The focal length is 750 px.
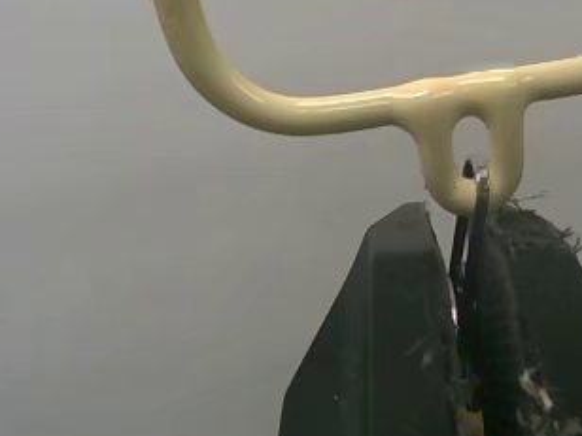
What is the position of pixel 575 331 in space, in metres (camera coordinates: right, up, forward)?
(0.026, -0.011, 0.067)

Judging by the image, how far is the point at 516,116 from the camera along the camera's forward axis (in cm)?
9.3

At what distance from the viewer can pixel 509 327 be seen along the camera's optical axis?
0.069 m

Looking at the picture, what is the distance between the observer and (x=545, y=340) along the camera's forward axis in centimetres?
6.6

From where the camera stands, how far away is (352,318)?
0.247 feet

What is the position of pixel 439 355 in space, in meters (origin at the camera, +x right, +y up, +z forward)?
(0.013, -0.012, 0.067)

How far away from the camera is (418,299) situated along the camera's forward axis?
0.242 ft

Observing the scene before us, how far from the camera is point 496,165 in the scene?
9.4cm

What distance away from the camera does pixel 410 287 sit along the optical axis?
0.247 ft

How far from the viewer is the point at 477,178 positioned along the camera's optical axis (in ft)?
0.312

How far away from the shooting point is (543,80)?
9.3cm

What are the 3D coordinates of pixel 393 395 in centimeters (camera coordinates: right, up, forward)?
(0.9, -1.5, 6.3)
